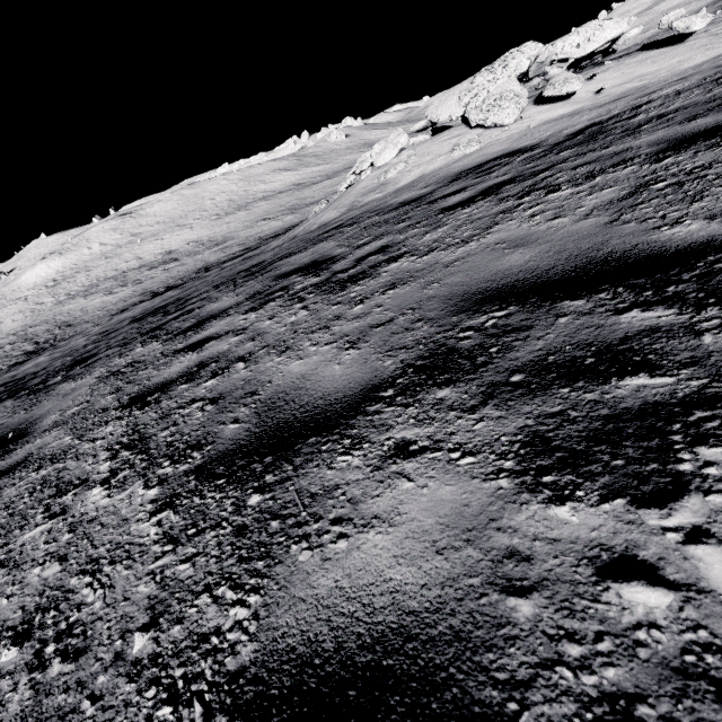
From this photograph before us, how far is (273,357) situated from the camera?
2.76 m

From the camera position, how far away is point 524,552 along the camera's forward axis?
847 millimetres

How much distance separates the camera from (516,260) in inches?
94.0

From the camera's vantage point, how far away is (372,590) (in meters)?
0.92

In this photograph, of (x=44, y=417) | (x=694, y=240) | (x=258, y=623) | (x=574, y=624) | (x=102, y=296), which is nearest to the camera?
(x=574, y=624)

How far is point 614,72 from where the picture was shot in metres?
8.54

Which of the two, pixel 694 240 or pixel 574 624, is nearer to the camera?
pixel 574 624

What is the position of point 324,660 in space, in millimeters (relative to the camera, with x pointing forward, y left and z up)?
(833, 85, -691)

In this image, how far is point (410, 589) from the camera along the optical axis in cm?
89

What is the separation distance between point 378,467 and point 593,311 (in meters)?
1.13

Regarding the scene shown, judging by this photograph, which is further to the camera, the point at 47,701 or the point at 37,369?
the point at 37,369

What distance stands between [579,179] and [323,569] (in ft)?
12.5

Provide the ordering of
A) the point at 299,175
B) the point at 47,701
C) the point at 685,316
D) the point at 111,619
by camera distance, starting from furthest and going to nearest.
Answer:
the point at 299,175
the point at 685,316
the point at 111,619
the point at 47,701

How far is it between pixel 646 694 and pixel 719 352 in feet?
3.24

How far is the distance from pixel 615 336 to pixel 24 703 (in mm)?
2260

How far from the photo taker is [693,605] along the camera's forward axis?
0.64 metres

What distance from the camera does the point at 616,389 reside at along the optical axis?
3.75ft

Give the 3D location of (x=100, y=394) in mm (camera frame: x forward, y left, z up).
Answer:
(4137, 2980, -381)

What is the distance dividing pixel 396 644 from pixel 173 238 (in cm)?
6120

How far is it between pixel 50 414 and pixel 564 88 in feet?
36.2

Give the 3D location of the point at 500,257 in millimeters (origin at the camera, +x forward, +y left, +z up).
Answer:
(2541, -981, 727)

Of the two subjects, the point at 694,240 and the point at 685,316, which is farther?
the point at 694,240

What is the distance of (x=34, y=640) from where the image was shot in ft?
4.17
